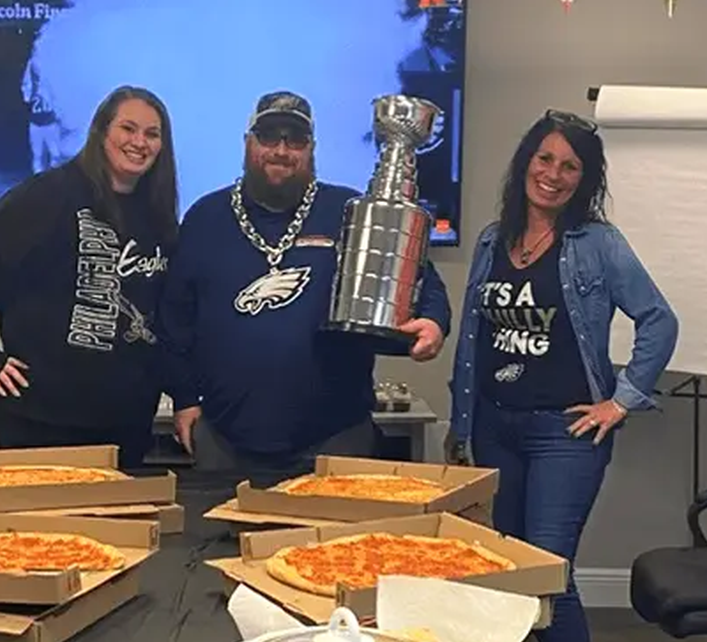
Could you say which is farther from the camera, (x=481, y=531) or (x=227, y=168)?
(x=227, y=168)

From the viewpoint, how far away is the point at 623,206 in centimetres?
407

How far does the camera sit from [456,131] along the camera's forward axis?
4.27 metres

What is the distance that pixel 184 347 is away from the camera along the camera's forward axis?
9.86ft

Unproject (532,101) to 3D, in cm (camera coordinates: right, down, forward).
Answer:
(57, -70, 437)

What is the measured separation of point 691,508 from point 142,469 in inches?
56.4

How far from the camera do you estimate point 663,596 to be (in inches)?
127

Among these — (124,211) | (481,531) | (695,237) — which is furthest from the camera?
(695,237)

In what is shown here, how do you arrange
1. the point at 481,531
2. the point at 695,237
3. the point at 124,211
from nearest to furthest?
the point at 481,531, the point at 124,211, the point at 695,237

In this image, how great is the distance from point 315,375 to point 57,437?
64cm

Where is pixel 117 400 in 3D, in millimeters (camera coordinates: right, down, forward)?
(-542, 183, 3084)

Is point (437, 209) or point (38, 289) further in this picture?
point (437, 209)

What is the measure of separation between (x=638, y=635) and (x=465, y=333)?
1.52 metres

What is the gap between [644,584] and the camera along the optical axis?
3.33m

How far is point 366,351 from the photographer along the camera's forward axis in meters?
2.97

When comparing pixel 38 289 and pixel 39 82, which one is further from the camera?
pixel 39 82

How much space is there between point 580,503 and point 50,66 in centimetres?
213

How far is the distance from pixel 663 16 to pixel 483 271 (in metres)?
1.55

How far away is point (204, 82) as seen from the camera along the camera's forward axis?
4201 millimetres

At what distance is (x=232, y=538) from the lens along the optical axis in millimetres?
2355

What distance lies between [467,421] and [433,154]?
4.12ft

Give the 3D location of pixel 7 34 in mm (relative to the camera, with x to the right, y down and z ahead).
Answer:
(-1060, -879, 4114)

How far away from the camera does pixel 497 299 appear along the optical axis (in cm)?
317
